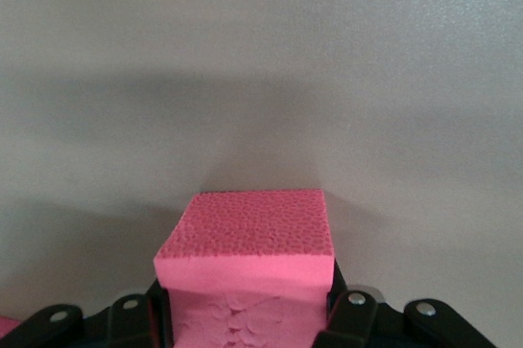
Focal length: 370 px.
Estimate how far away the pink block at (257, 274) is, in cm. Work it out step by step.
True size ≈ 5.4 cm
Opposite edges: (157, 274), (332, 274)
Apparent size = 332 − 157 = 175 px
Depth = focal length × true size / apparent size = 370 × 5.4 / 175 = 11.4 cm
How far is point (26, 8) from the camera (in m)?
0.166
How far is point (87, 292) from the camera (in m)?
0.196
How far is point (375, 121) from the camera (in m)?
0.164
